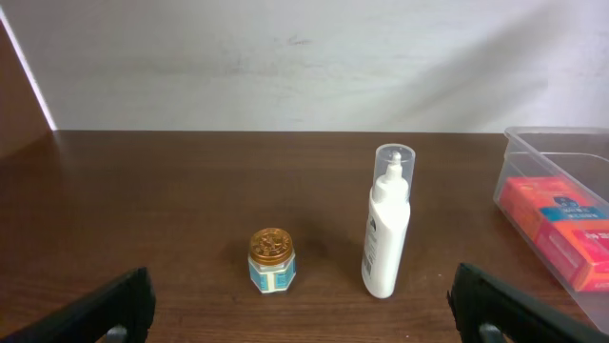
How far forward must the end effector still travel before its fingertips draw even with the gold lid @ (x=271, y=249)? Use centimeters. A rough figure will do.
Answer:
14 centimeters
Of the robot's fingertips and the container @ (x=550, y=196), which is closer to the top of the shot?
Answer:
The container @ (x=550, y=196)
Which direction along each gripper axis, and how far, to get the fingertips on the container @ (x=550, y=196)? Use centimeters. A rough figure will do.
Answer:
Right: 26 centimeters, then down: 9 centimeters, then forward: 21 centimeters
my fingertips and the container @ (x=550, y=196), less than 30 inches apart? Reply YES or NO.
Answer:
YES
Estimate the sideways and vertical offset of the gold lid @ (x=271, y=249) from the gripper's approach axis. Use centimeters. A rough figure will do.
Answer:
Left: 3 centimeters, then down: 11 centimeters
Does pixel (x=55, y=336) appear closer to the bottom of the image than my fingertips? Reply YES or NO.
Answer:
YES
